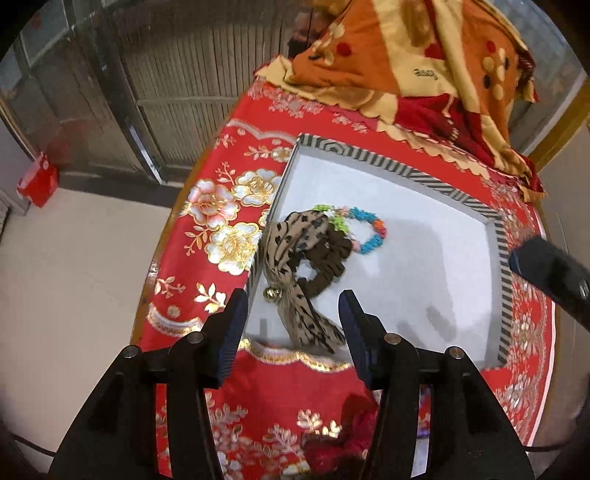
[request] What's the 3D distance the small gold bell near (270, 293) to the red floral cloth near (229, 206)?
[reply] Just about 106 millimeters.
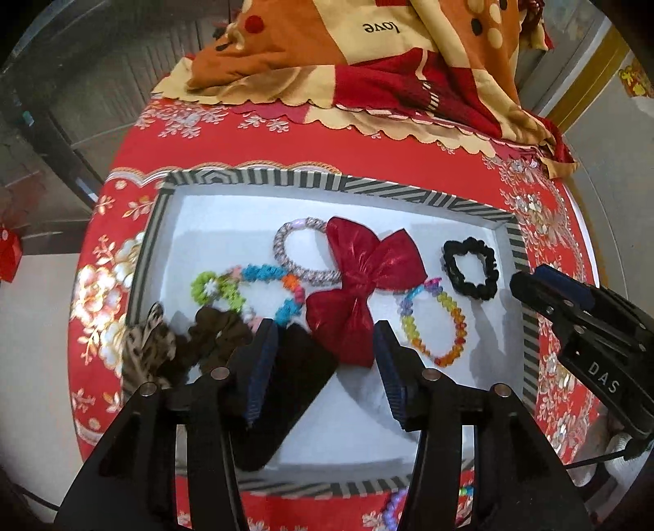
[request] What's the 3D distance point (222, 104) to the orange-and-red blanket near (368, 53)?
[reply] Just about 210 millimeters.
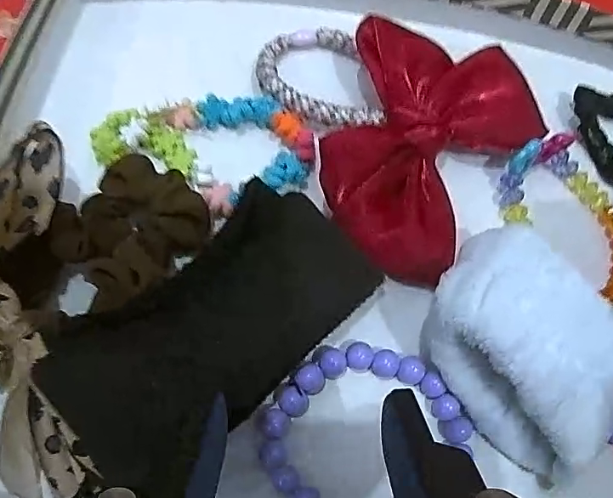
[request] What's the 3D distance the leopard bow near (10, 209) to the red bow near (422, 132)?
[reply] Just about 138 millimeters.
